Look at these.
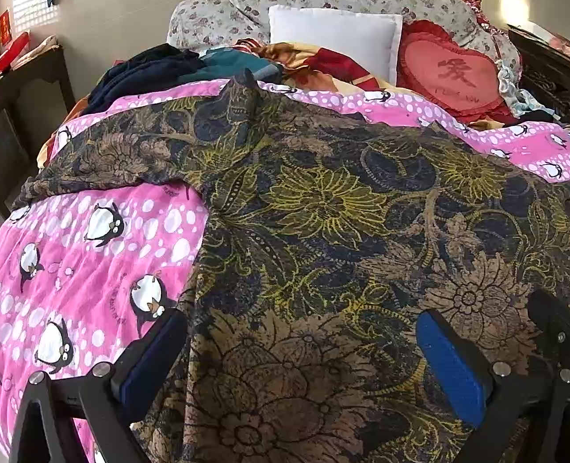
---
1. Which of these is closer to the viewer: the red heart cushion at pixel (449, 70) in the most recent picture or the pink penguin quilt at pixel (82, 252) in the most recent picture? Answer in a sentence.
Pretty sure it's the pink penguin quilt.
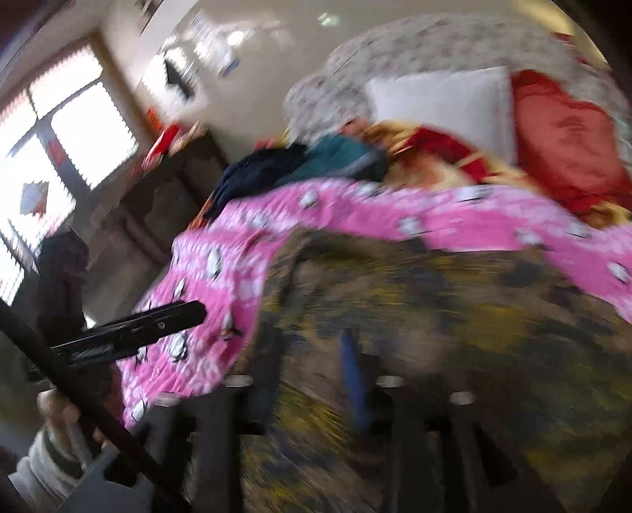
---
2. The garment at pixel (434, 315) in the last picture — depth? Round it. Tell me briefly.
Somewhere near 15 cm.
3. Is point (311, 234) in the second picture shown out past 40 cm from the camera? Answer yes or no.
no
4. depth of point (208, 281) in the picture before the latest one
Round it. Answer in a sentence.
It's 18 cm away.
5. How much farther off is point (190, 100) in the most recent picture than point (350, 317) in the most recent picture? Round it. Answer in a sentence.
I'd say 112 cm.
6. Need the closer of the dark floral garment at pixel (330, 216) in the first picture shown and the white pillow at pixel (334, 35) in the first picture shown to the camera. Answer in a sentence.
The closer one is the dark floral garment.
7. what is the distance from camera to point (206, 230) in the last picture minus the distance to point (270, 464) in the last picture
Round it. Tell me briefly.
Around 26 cm deeper.
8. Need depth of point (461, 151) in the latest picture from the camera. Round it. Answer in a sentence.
The depth is 36 cm.
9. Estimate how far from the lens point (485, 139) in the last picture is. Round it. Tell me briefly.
Approximately 38 cm.
